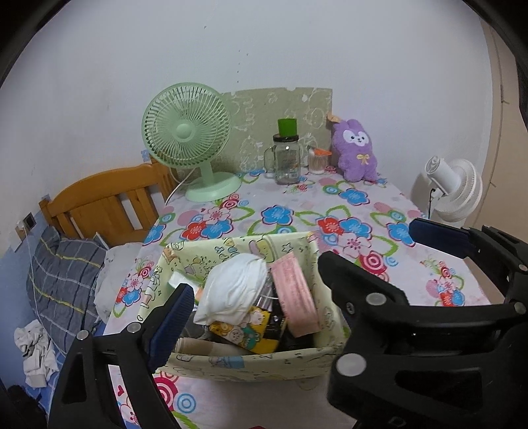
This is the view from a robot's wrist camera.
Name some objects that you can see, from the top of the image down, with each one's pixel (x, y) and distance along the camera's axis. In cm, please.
green desk fan: [186, 125], 36.7 cm
glass mason jar: [283, 159], 52.8 cm
cotton swab container: [318, 159], 58.6 cm
purple plush toy: [357, 160], 53.6 cm
white cloth: [119, 260], 48.4 cm
white cloth: [231, 287], 19.6 cm
pink packet: [296, 299], 20.6 cm
yellow cartoon packet: [260, 331], 19.3 cm

